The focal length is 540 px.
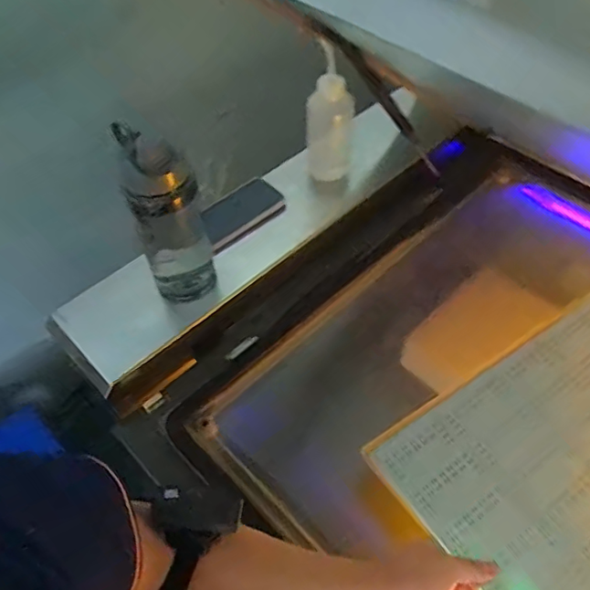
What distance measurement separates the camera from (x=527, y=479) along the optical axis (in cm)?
59.8

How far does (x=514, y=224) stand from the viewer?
0.932 meters

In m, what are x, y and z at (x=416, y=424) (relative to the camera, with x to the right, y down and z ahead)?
(0.144, 0.153, 0.635)

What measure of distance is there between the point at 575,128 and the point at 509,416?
19.94 inches

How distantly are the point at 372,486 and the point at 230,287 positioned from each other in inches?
12.88

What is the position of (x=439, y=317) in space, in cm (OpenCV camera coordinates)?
(24.9, 3.8, 92.0)

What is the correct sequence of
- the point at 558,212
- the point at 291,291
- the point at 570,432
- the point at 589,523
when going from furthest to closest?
the point at 558,212 → the point at 291,291 → the point at 570,432 → the point at 589,523

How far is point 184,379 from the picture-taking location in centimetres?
73.9

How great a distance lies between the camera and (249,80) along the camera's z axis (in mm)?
749

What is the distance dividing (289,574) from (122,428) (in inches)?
12.06

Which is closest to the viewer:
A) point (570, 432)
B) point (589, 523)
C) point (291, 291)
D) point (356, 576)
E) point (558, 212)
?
point (356, 576)

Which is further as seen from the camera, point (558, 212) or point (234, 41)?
point (558, 212)

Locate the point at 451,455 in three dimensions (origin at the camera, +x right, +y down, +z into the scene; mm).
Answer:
(178, 182, 610)

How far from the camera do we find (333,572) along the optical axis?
19.68 inches

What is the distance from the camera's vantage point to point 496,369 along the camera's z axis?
0.689 m

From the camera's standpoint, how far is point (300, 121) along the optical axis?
2.813ft

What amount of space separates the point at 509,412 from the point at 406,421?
12.8 centimetres

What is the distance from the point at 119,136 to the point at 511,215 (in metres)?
0.659

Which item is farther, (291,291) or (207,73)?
(291,291)

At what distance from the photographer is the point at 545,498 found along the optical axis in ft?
1.904

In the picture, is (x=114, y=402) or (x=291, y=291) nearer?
(x=114, y=402)

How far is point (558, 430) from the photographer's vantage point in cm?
64.0

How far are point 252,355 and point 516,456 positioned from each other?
13.95 inches
